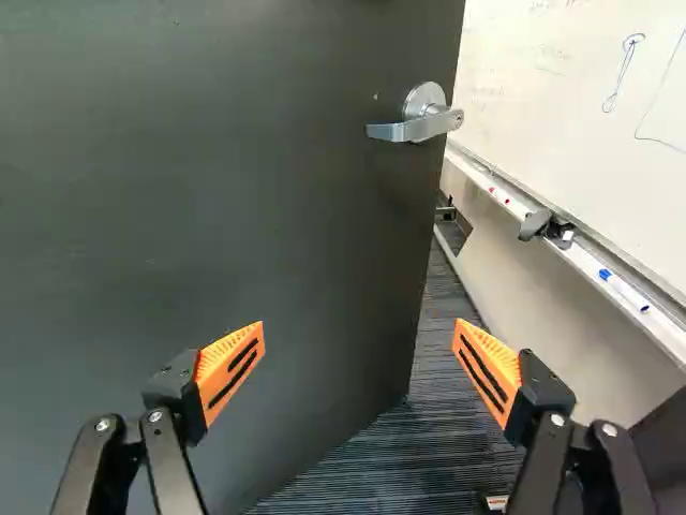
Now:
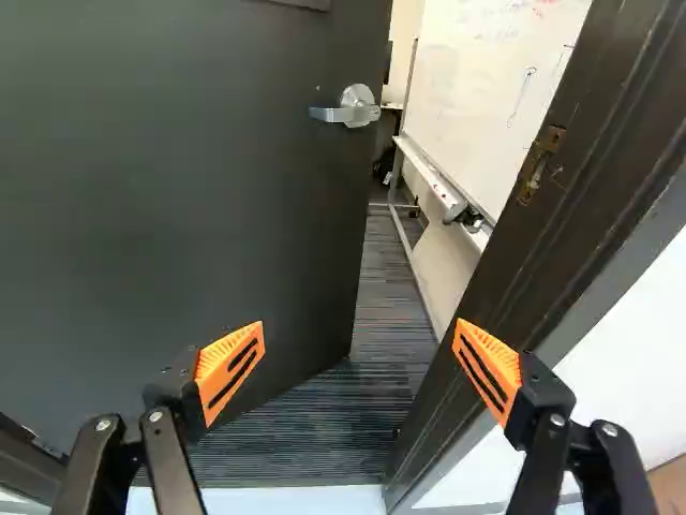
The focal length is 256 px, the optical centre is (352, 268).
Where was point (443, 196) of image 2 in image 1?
[506, 203]
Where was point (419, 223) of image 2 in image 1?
[457, 226]
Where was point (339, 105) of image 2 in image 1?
[404, 117]
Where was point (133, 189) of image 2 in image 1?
[143, 273]
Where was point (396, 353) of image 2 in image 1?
[459, 387]
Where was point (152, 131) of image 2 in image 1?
[159, 192]
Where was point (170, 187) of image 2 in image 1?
[193, 260]
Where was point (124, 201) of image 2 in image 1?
[133, 290]
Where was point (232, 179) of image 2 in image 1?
[270, 234]
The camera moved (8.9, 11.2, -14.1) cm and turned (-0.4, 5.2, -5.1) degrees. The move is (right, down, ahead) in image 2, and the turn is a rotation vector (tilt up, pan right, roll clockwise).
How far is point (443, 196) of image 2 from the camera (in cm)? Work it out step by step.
In image 1: (506, 203)
Lens distortion: small
Without the rotation = (506, 203) rotated by (0.4, -5.2, 5.1) degrees = (481, 217)
Shift in x = 481 − 443 = 38 px
Pixels from centre = 481 − 352 = 129 px
Depth = (focal length × move right − pixels from centre × move ahead) ÷ shift = (256 × 8.9 − 129 × (-14.1)) ÷ 38 = (2278.4 − (-1818.9)) ÷ 38 = 4097.3 ÷ 38 = 107.8 cm
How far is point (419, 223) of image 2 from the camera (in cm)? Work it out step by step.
In image 1: (457, 226)
Lens distortion: small
Without the rotation = (457, 226) rotated by (0.4, -5.2, 5.1) degrees = (434, 234)
Shift in x = 434 − 419 = 15 px
Pixels from centre = 434 − 352 = 82 px
Depth = (focal length × move right − pixels from centre × move ahead) ÷ shift = (256 × 8.9 − 82 × (-14.1)) ÷ 15 = (2278.4 − (-1156.2)) ÷ 15 = 3434.6 ÷ 15 = 229.0 cm
